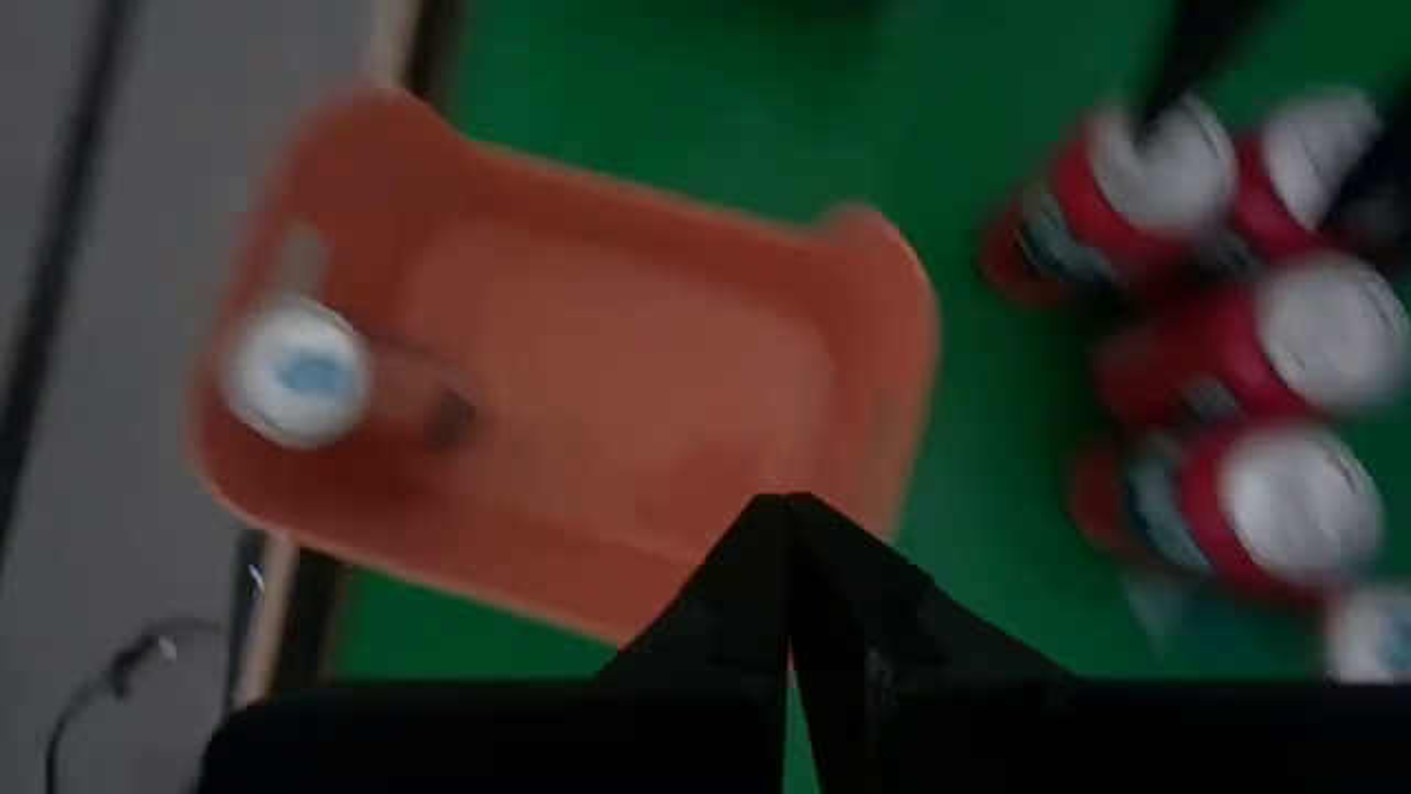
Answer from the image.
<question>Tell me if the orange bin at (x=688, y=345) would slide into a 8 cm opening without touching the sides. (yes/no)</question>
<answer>no</answer>
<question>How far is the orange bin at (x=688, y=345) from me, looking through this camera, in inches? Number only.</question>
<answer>15.5</answer>
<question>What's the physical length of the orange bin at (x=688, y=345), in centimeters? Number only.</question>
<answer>27.3</answer>
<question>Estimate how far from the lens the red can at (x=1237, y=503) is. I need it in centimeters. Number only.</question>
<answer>26.6</answer>
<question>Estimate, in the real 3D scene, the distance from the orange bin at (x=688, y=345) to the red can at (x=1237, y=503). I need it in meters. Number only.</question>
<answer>0.255</answer>
